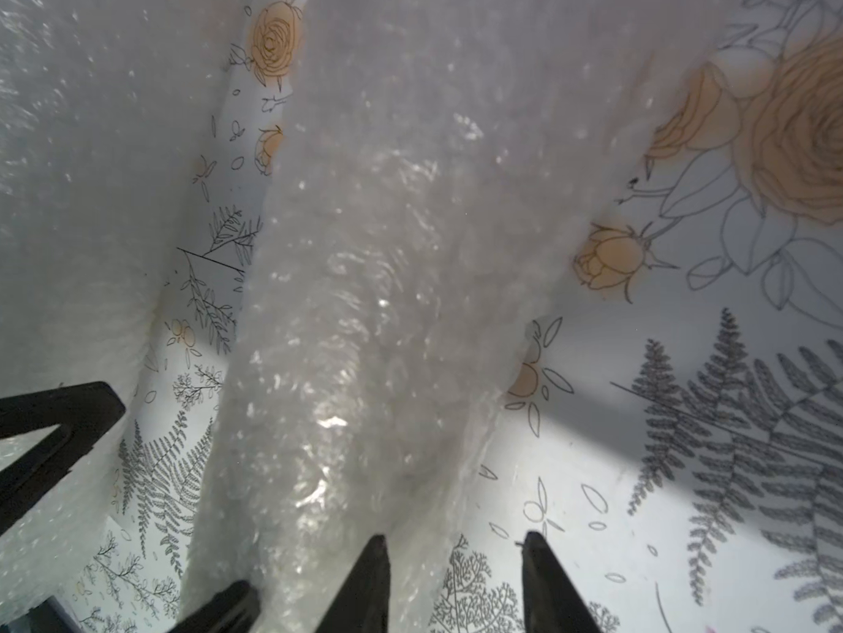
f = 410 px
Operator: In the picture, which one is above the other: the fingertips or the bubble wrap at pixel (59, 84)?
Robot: In the picture, the bubble wrap at pixel (59, 84) is above the fingertips.
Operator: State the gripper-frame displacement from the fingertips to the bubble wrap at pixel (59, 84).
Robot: 5.0in to the left, 3.6in up and 3.4in forward in the gripper frame.
